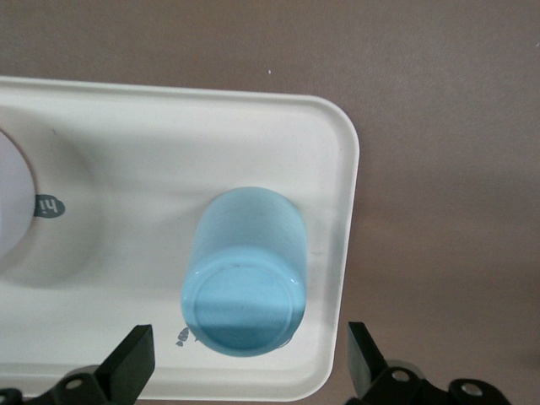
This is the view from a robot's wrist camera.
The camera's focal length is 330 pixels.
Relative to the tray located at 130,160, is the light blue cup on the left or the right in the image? right
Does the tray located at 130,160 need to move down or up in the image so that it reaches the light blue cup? down
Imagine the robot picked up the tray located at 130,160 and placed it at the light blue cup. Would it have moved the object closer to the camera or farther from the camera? closer
